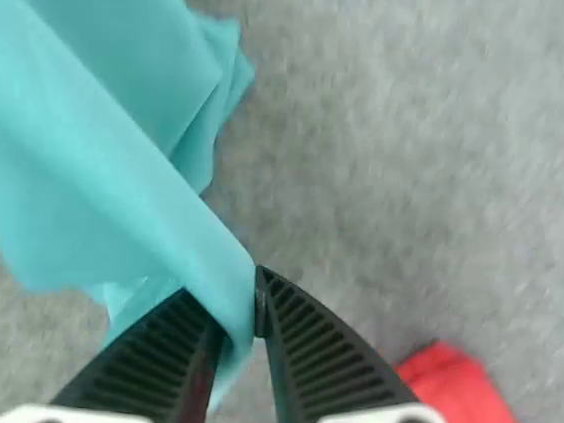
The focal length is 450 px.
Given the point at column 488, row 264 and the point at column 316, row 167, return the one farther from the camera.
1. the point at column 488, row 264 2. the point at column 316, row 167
1
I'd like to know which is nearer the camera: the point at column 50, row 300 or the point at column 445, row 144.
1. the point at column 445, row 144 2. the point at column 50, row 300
2
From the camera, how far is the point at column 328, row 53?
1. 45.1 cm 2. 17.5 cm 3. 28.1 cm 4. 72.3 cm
3
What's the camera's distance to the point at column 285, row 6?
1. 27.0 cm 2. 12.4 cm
1
